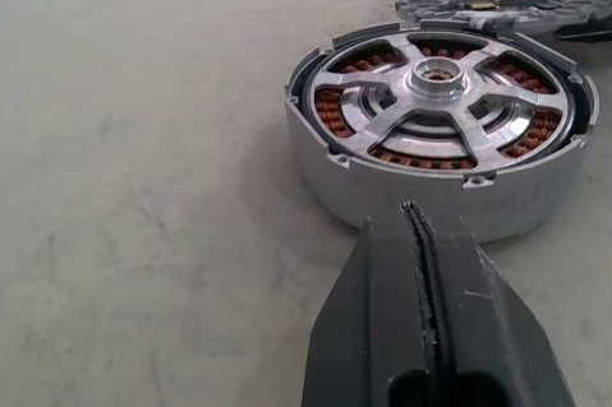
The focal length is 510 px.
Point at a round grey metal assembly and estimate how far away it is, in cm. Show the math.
Location: (466, 123)
Edges: (286, 110), (584, 146)
Size in the image = √((584 - 286)² + (146 - 110)²) = 300 px
Physical size ≈ 8.0 cm
Distance from the camera = focal length · physical size / size in the image = 510 · 8.0 / 300 = 13.6 cm
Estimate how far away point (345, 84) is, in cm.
15.2
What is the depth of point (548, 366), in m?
0.061
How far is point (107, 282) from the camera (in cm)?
13.0
